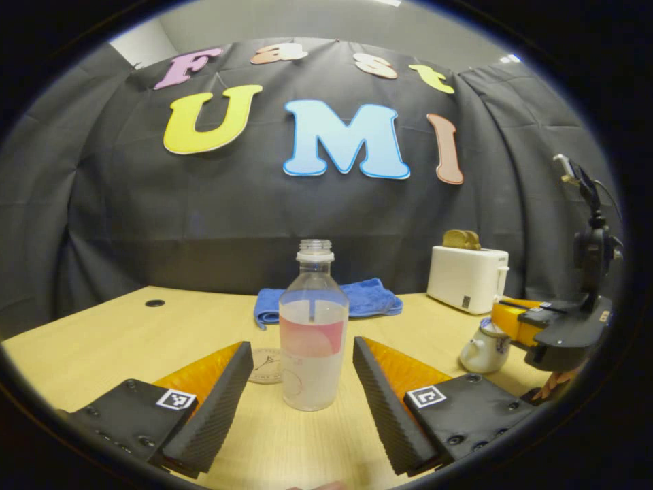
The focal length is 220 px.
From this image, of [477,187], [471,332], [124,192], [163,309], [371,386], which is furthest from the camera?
[477,187]

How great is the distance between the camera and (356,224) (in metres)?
0.618

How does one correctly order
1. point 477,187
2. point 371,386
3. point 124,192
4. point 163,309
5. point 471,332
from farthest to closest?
point 477,187 > point 124,192 > point 163,309 > point 471,332 > point 371,386

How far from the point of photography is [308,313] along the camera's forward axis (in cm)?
16.3

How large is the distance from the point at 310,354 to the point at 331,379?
50 mm

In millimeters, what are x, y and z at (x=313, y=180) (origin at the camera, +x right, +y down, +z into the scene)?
(-34, -208, 592)

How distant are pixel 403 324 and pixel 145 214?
0.822m

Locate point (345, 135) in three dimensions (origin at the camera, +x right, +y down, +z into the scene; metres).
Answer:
(0.071, -0.382, 0.594)

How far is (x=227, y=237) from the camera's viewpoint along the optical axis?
22.41 inches

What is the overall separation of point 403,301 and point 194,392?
597mm

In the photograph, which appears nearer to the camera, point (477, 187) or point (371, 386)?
point (371, 386)

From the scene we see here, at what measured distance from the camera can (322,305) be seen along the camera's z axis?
0.165 m

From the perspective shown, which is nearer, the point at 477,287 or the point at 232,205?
the point at 477,287

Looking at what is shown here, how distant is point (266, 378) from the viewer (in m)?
0.229

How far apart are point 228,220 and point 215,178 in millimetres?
152

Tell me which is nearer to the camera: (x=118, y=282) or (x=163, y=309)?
(x=163, y=309)

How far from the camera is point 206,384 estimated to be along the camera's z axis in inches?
2.87

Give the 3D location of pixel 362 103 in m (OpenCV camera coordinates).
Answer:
(0.149, -0.561, 0.602)

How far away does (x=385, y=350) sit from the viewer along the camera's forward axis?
11.7cm

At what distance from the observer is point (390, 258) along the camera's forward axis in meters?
0.642

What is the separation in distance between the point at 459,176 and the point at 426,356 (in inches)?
27.63

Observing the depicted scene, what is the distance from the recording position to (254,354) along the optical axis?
0.286 m

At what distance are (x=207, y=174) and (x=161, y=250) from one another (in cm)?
31.4
